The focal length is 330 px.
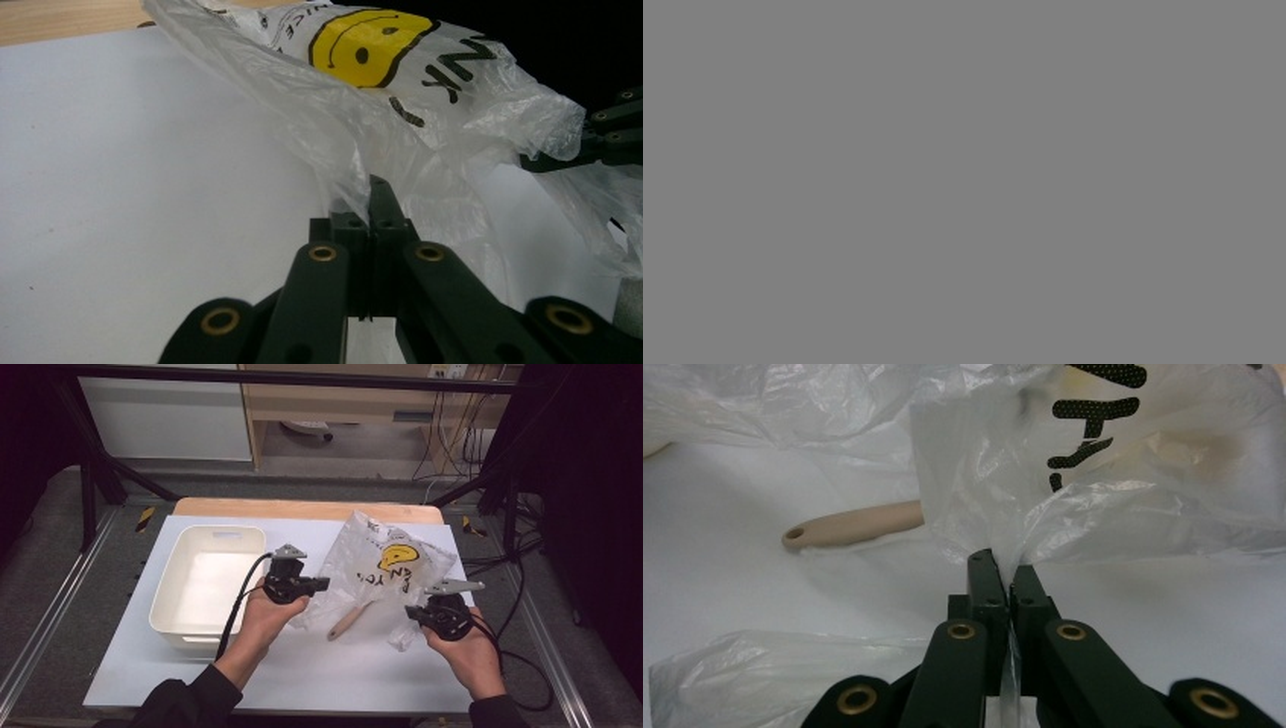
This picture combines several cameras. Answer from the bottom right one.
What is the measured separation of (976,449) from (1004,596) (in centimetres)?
7.4

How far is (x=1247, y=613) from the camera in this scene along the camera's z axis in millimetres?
199

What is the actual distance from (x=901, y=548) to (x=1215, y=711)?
192 mm

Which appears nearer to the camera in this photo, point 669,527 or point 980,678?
point 980,678

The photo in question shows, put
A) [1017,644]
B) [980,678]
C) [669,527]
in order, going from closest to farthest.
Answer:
1. [980,678]
2. [1017,644]
3. [669,527]

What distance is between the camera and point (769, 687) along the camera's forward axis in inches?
6.67

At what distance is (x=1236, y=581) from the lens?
0.209 m

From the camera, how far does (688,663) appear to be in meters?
0.175

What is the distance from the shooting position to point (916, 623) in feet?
0.656

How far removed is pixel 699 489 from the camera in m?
0.253

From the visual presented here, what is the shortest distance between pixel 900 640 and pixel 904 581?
3.8 centimetres

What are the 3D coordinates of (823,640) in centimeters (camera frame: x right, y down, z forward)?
(-8.2, 5.5, 19.2)

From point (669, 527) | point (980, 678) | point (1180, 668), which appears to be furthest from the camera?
point (669, 527)

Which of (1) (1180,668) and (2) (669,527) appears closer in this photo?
(1) (1180,668)

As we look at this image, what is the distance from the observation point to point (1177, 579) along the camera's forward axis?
0.211 meters

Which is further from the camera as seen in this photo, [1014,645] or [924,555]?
[924,555]

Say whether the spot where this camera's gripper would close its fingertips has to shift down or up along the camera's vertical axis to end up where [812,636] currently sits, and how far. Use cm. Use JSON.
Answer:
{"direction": "down", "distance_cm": 4.5}

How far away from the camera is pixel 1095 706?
5.0 cm

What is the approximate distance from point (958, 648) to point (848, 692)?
0.069 ft

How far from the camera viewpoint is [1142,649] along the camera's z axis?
0.189 m

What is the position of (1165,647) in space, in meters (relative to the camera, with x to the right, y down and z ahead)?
(0.118, 0.058, 0.190)

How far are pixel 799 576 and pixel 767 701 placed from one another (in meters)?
0.078

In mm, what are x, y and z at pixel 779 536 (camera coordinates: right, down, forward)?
(-129, -8, 231)

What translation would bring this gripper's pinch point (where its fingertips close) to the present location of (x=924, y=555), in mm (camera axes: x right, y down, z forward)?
(-35, -2, 108)

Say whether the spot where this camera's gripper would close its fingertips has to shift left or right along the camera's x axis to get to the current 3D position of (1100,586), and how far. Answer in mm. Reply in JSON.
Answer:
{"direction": "right", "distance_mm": 78}

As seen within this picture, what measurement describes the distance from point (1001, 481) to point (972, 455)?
16mm

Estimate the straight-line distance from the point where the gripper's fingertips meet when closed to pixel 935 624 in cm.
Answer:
9.8
